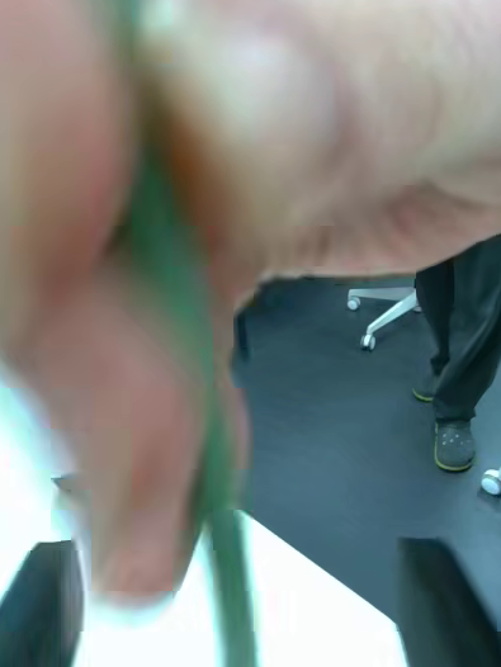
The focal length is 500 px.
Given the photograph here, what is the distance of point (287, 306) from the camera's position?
2596 millimetres

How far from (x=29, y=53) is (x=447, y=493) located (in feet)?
5.25

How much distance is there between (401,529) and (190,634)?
1.10 m

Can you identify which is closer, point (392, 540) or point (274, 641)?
point (274, 641)

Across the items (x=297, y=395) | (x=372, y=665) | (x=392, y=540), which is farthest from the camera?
(x=297, y=395)

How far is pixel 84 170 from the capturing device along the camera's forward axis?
5.9cm

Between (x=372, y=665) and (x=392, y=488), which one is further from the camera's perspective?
(x=392, y=488)

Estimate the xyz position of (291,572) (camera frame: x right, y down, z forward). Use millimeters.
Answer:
(35, 209, 447)

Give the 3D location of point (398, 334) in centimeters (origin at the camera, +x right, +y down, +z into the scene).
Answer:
(66.1, 0.0, 226.2)

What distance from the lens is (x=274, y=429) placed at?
5.744ft

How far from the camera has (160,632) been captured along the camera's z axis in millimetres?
405

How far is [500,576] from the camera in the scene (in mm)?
1235

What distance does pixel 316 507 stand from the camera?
56.96 inches

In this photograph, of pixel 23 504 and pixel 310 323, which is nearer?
pixel 23 504

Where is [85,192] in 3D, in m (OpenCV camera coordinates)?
(-0.020, -0.018, 0.060)

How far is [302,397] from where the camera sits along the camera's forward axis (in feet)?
6.22

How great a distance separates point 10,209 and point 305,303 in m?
2.58

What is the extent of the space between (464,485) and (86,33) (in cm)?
163.2

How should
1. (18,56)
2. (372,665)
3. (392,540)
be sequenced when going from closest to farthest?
(18,56), (372,665), (392,540)

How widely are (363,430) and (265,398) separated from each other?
1.250 feet

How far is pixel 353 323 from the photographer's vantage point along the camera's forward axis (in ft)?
7.80

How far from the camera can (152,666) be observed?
38.2 centimetres

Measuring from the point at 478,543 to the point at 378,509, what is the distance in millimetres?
255
